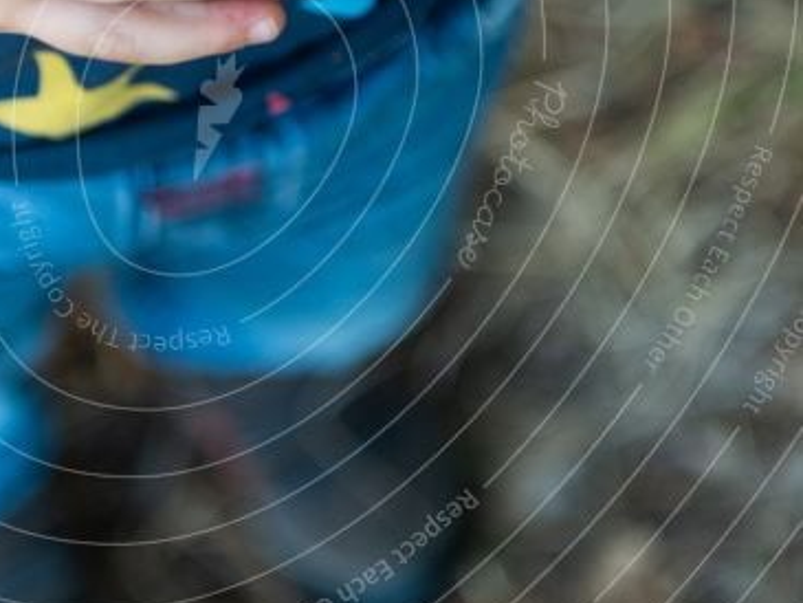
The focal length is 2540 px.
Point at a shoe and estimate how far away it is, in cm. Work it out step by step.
Location: (344, 487)
Opposite edges: (234, 379), (447, 590)
Span in the image = sqrt((447 - 234)^2 + (590 - 379)^2) = 300 px
True span: about 9.7 cm
Depth = focal length * true span / span in the image = 2540 * 9.7 / 300 = 82.1 cm
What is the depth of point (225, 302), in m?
0.76
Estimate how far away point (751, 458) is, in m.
0.85
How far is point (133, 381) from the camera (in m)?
0.85
